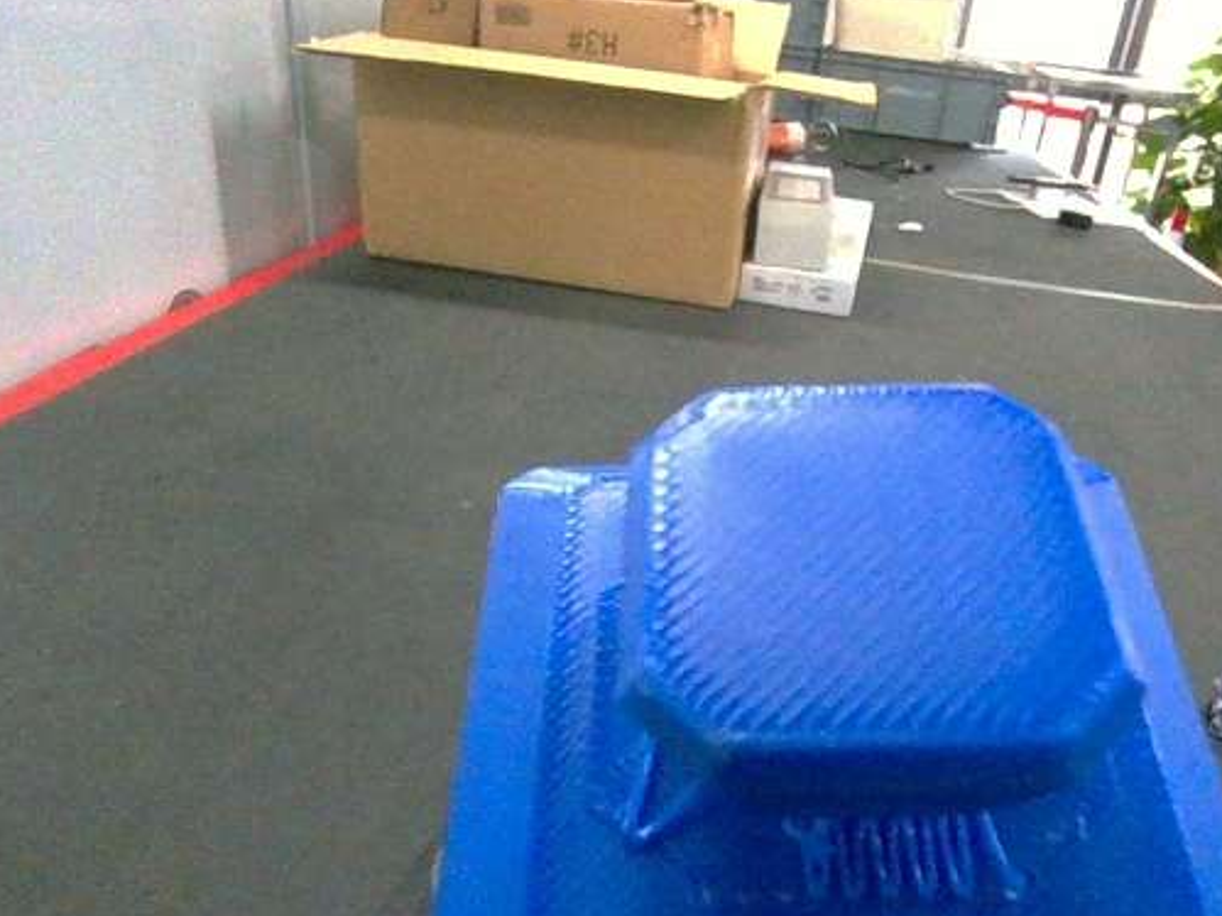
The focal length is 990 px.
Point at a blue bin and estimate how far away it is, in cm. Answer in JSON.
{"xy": [843, 819], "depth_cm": 6.3}
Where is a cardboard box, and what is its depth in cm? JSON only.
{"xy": [652, 35], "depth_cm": 107.3}
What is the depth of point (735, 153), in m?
1.09
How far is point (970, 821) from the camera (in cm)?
6.5
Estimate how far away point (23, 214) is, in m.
0.80
